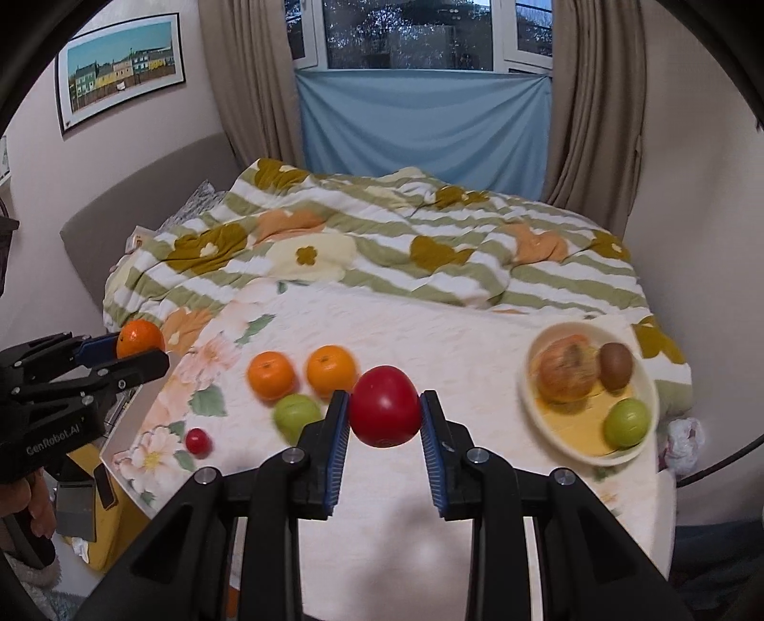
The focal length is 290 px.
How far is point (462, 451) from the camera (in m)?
0.079
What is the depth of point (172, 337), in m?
0.679
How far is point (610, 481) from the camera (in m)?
0.212
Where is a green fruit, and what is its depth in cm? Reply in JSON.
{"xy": [295, 410], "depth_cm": 26.1}
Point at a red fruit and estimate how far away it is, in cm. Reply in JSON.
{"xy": [386, 414], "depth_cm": 10.6}
